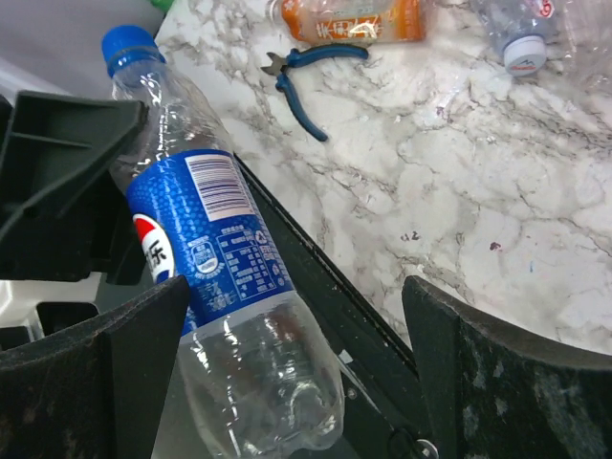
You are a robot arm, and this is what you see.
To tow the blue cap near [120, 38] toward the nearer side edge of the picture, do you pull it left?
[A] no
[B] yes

[B] yes

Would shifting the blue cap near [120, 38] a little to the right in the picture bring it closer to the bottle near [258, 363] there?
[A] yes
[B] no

[A] yes

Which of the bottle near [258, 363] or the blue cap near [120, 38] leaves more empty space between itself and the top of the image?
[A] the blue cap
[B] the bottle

[B] the bottle

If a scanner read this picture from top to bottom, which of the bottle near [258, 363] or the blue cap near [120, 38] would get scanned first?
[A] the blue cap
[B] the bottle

[A] the blue cap

